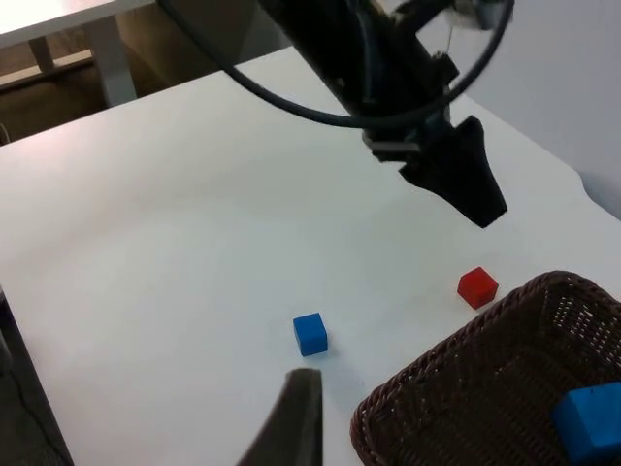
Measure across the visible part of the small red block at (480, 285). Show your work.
Actual size ≈ 3.6 cm
Opposite edges: (466, 300), (489, 276)
Size in pixels = √((489 − 466)² + (300 − 276)²) = 33 px
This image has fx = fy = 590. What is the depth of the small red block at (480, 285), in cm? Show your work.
Depth = focal length × actual size ÷ size in pixels = 590 × 3.6 ÷ 33 = 64.4 cm
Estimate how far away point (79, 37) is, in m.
2.42
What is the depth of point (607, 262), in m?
0.69
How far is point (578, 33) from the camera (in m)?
0.69
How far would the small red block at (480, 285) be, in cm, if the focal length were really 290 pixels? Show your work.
Depth = focal length × actual size ÷ size in pixels = 290 × 3.6 ÷ 33 = 31.6 cm
